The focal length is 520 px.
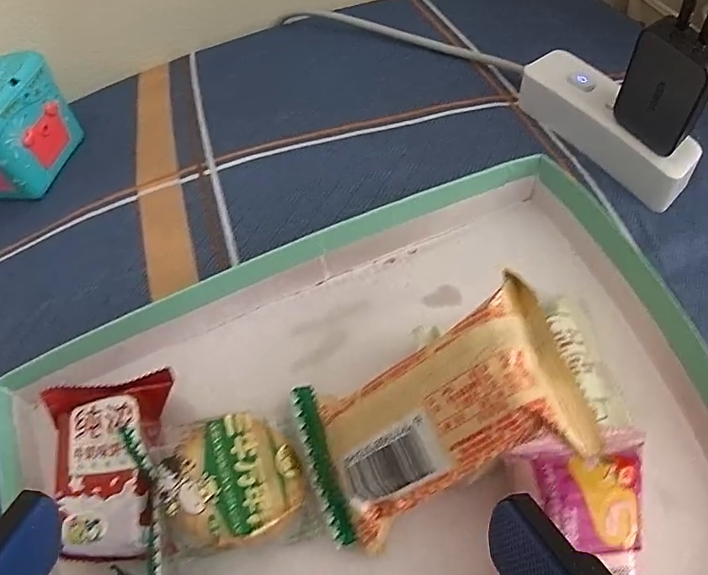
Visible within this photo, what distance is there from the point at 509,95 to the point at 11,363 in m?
0.339

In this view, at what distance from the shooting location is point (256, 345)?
22.6 cm

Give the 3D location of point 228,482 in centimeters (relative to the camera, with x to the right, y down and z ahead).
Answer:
(-4.3, 6.8, 16.8)

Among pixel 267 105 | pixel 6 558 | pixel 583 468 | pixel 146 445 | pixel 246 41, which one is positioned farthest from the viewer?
pixel 246 41

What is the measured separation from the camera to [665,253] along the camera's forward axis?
242 millimetres

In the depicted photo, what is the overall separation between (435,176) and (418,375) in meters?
0.145

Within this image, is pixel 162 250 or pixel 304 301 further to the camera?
pixel 162 250

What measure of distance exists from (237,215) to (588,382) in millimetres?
188

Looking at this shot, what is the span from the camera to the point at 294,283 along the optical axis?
0.235 m

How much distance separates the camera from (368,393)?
0.558 feet

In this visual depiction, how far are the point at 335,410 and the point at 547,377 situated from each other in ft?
0.247

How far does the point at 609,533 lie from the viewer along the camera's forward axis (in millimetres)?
139

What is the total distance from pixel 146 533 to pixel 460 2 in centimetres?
43.7

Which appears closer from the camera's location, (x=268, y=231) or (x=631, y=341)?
(x=631, y=341)

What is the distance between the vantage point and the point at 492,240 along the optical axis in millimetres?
250

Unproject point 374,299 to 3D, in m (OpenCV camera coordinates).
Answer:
(0.009, 0.005, 0.235)

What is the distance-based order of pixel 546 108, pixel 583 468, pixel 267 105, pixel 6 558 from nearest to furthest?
pixel 6 558, pixel 583 468, pixel 546 108, pixel 267 105

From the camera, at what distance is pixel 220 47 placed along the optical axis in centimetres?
37.4

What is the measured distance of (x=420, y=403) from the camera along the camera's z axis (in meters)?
0.155

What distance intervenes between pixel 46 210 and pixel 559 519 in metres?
0.326

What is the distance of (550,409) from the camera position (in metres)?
0.138

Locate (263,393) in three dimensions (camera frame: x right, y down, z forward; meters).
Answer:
(-0.038, 0.045, 0.213)

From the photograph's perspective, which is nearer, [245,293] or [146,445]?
[146,445]
